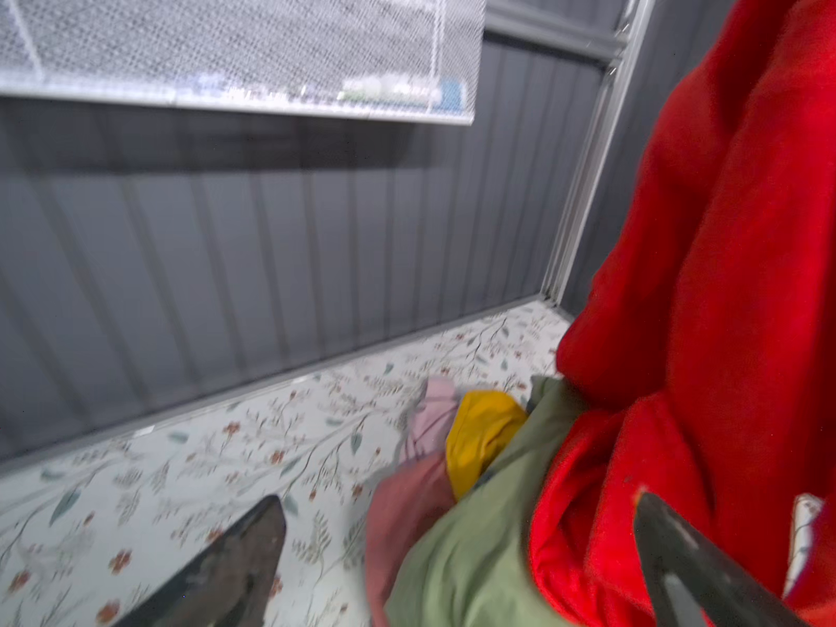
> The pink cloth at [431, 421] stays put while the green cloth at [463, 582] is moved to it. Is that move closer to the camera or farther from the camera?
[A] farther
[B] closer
A
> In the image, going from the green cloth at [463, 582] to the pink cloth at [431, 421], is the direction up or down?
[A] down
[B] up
B
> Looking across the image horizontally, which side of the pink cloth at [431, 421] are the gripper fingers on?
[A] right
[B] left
A
